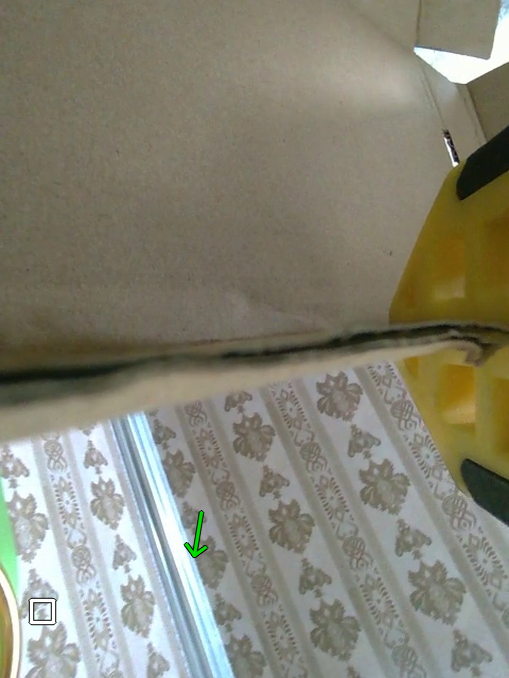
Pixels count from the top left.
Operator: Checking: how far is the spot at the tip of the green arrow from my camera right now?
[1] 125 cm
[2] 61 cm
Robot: 2
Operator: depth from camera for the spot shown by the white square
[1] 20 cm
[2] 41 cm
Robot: 2
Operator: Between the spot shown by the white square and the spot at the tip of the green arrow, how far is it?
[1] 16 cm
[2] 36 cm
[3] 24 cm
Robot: 3
